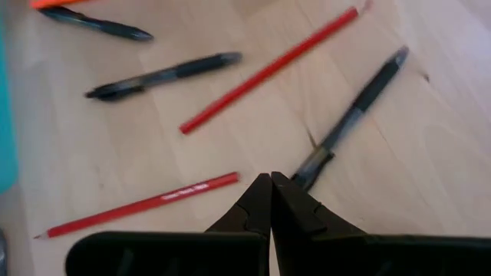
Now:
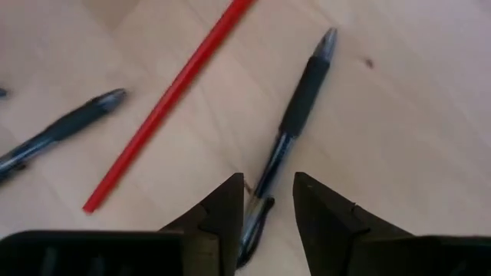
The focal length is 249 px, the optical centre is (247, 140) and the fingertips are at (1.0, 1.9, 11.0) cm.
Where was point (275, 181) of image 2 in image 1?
[337, 141]
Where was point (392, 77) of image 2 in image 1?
[442, 91]
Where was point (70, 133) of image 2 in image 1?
[190, 74]
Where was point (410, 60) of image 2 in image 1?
[458, 83]
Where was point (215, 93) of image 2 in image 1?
[306, 72]
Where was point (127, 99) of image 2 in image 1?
[239, 62]
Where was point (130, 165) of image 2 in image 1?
[223, 109]
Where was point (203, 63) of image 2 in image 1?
[304, 51]
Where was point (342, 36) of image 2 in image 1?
[410, 54]
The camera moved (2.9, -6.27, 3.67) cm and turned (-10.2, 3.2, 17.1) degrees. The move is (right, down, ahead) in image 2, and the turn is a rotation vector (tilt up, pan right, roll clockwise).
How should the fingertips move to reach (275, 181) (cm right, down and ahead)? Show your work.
In image 1: (337, 141)
Lens distortion: small
Without the rotation = (337, 141) rotated by (10.2, -3.2, -17.1) degrees = (313, 72)
Shift in y = 72 - 181 = -109 px
Pixels from centre = 72 - 140 = -68 px
Depth = (focal length · move down - pixels from centre · move ahead) / shift = (249 · (-6.27) - (-68) · 3.67) / (-109) = (-1561.23 - (-249.56)) / (-109) = -1311.67 / (-109) = 12.0 cm
Right of the camera = (x - centre x) · depth / focal length = (275 - 247) · 12.0 / 249 = 1.3 cm
Down from the camera = (y - centre y) · depth / focal length = (181 - 140) · 12.0 / 249 = 2.0 cm
Offset = (right, down, depth) - fingertips = (1.3, 2.0, 12.0) - (1.0, 1.9, 11.0) = (0.3, 0.1, 1.0) cm
Between the fingers? maybe
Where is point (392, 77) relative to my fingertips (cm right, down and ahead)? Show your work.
In image 1: (442, 91)
Lens distortion: small
Without the rotation = (442, 91) rotated by (10.2, -3.2, -17.1) degrees = (404, -10)
Shift in y = -10 - 77 = -87 px
Pixels from centre = -10 - 140 = -150 px
Depth = (focal length · move down - pixels from centre · move ahead) / shift = (249 · (-6.27) - (-150) · 3.67) / (-87) = (-1561.23 - (-550.5)) / (-87) = -1010.73 / (-87) = 11.6 cm
Right of the camera = (x - centre x) · depth / focal length = (392 - 247) · 11.6 / 249 = 6.8 cm
Down from the camera = (y - centre y) · depth / focal length = (77 - 140) · 11.6 / 249 = -2.9 cm
Offset = (right, down, depth) - fingertips = (6.8, -2.9, 11.6) - (1.0, 1.9, 11.0) = (5.8, -4.8, 0.6) cm
Between the fingers? no
